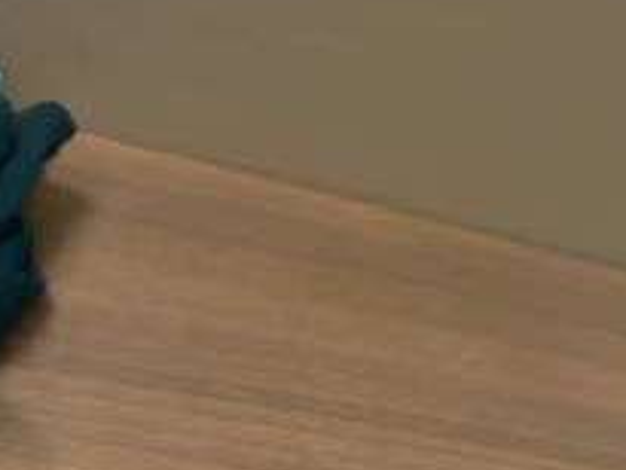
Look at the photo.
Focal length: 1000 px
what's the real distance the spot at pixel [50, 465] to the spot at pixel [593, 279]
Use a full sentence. Between the spot at pixel [50, 465] and the spot at pixel [593, 279], the distance is 39.9 cm.
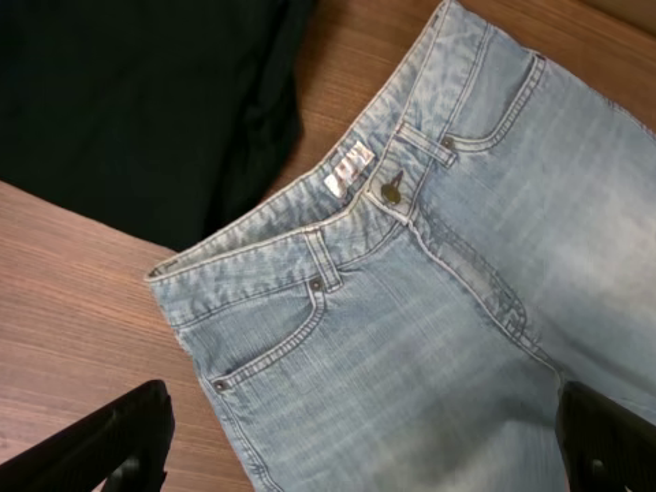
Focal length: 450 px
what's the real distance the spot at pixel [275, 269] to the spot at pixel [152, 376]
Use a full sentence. Between the spot at pixel [275, 269] and the spot at pixel [152, 376], the distance is 13.6 cm.
